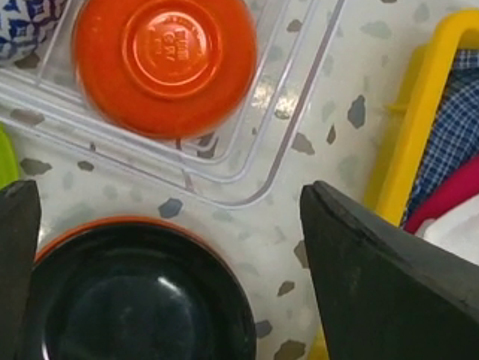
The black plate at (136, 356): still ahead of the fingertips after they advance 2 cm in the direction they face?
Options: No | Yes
Yes
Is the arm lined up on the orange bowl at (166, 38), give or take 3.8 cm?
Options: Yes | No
No
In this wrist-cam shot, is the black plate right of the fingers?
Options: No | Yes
No
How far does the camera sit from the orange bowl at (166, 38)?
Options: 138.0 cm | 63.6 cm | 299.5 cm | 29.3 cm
29.3 cm
